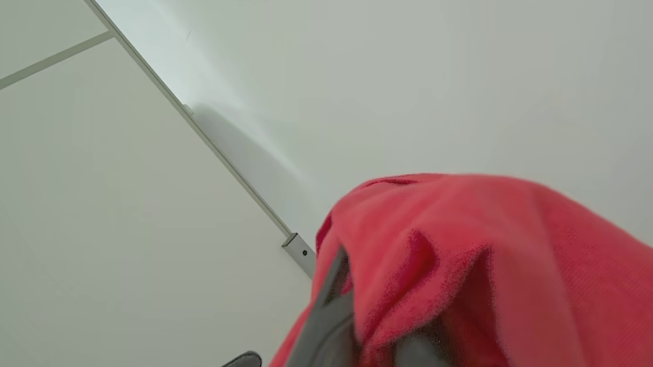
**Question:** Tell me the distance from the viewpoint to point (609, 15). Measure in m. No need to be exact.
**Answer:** Depth: 0.48 m.

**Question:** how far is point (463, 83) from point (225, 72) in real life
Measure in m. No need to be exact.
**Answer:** 0.58 m

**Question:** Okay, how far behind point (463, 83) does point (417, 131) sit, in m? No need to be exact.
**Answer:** Something like 0.12 m.

